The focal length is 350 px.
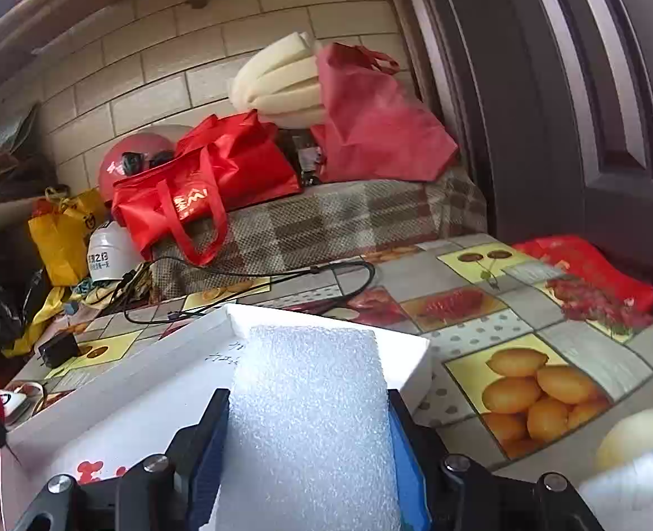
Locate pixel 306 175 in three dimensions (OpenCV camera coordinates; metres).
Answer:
(-0.046, -0.218, 0.815)

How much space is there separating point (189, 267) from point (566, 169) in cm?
84.3

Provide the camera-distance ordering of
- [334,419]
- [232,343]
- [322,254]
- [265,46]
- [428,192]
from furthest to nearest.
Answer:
[265,46], [322,254], [428,192], [232,343], [334,419]

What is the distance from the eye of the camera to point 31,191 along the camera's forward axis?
713 mm

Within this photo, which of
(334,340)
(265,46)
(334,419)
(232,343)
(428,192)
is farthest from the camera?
(265,46)

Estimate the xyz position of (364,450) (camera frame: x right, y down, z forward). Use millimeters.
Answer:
(12, 54, 92)

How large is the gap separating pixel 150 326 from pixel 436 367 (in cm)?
42.5

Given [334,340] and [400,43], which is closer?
[334,340]

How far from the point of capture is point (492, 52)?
58.2 cm

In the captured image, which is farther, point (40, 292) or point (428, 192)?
point (40, 292)

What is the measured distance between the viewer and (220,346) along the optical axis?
0.355m

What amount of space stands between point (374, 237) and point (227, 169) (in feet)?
1.026

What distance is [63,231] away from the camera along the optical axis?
27.78 inches

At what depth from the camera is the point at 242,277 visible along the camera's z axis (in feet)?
2.273

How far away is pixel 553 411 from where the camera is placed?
0.180 m

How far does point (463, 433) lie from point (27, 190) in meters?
1.126

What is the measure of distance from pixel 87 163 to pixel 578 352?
4.123ft

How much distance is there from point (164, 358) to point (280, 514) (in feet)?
0.913

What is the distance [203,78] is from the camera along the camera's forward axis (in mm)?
881

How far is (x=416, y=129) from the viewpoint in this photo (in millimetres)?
610

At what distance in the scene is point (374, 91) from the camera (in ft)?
2.091

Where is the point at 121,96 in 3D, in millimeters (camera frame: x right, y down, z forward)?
(-630, -562, 858)

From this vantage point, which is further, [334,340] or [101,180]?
[101,180]
